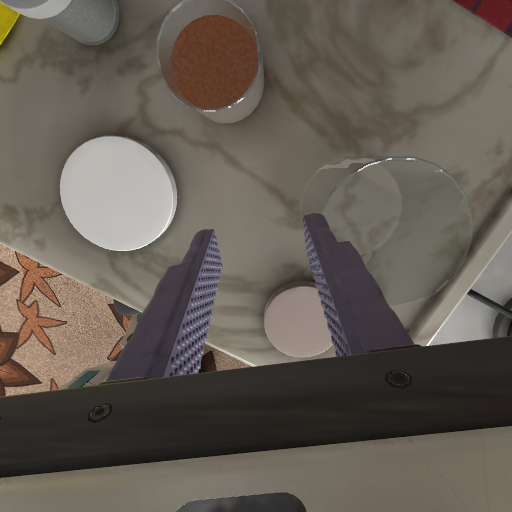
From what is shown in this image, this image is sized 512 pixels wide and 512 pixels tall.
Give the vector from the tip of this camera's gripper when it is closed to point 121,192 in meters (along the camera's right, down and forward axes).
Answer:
(-0.127, -0.050, 0.131)

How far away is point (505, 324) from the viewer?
1.491 feet

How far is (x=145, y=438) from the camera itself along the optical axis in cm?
6.6

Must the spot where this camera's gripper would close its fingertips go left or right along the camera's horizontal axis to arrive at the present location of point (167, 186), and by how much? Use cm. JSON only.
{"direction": "left", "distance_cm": 8.4}

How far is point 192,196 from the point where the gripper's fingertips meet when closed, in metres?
0.167

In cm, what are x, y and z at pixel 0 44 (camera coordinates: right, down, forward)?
(-22.4, -18.5, 32.3)

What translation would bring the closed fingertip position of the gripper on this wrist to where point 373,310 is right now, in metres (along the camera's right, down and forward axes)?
(0.032, 0.024, -0.099)

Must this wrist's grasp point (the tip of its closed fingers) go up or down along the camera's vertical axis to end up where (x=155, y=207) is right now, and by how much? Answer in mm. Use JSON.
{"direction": "up", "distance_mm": 37}

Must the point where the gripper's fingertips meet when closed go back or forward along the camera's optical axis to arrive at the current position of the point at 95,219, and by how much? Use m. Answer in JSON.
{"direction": "forward", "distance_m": 0.139}

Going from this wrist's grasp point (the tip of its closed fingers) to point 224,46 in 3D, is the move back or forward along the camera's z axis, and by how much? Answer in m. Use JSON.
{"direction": "forward", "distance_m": 0.054}

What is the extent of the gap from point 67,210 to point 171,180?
10.3cm

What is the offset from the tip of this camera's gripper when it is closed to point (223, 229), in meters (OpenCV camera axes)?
(-0.035, -0.018, 0.153)

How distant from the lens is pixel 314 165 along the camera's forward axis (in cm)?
34.3

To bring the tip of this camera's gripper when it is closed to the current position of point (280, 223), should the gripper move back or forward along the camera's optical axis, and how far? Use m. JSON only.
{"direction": "forward", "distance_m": 0.150}

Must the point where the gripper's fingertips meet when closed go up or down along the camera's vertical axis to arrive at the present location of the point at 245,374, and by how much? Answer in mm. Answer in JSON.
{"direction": "down", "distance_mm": 33}

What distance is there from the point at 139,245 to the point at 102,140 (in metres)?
0.099

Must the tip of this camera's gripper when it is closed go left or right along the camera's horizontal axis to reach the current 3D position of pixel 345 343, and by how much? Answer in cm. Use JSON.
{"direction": "right", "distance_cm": 2.2}

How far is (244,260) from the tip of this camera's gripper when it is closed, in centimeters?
16.2

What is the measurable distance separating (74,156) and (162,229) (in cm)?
10.1

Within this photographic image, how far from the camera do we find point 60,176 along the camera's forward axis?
35.4 centimetres
